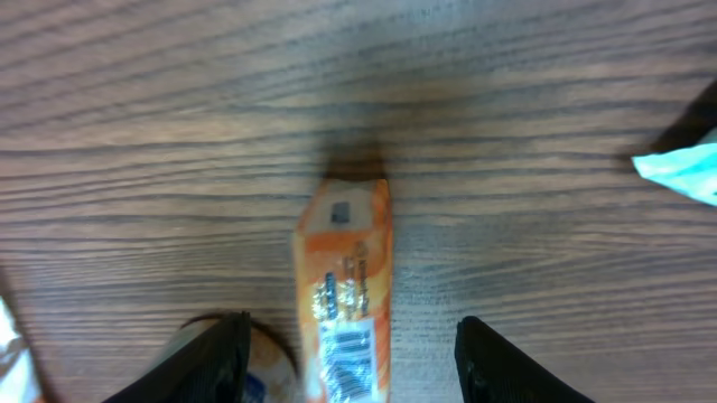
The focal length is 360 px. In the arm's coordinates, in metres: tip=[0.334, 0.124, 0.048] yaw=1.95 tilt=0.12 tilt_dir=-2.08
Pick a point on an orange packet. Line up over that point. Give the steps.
Orange packet: pixel (344, 230)
Where the gripper would land: (356, 320)
Gap right in the picture ≈ -0.004 m
Gap up in the picture ≈ 0.025 m
Picture right, in the arm's axes = (cos(yaw), sin(yaw)) = (cos(1.95), sin(1.95)) = (-0.370, 0.929)
Picture up, in the arm's axes = (-sin(yaw), cos(yaw)) = (-0.929, -0.370)
Move = gap right × picture right + gap up × picture up = -0.004 × (-0.370, 0.929) + 0.025 × (-0.929, -0.370) = (-0.022, -0.013) m
Goal = tip + move = (0.334, 0.124) + (-0.022, -0.013) = (0.312, 0.111) m
Length of the move = √((-0.022)² + (-0.013)²) = 0.026 m
Already lined up (within 0.02 m)? 0.026 ≥ 0.02, so no
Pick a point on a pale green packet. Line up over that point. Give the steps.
Pale green packet: pixel (683, 168)
Where the gripper would land: (356, 320)
Gap right in the picture ≈ 0.097 m
Gap up in the picture ≈ 0.038 m
Picture right, in the arm's axes = (cos(yaw), sin(yaw)) = (cos(1.95), sin(1.95)) = (-0.370, 0.929)
Picture up, in the arm's axes = (-sin(yaw), cos(yaw)) = (-0.929, -0.370)
Move = gap right × picture right + gap up × picture up = 0.097 × (-0.370, 0.929) + 0.038 × (-0.929, -0.370) = (-0.071, 0.076) m
Goal = tip + move = (0.334, 0.124) + (-0.071, 0.076) = (0.263, 0.200) m
Length of the move = √((-0.071)² + 0.076²) = 0.104 m
Already lined up (within 0.02 m)? 0.104 ≥ 0.02, so no
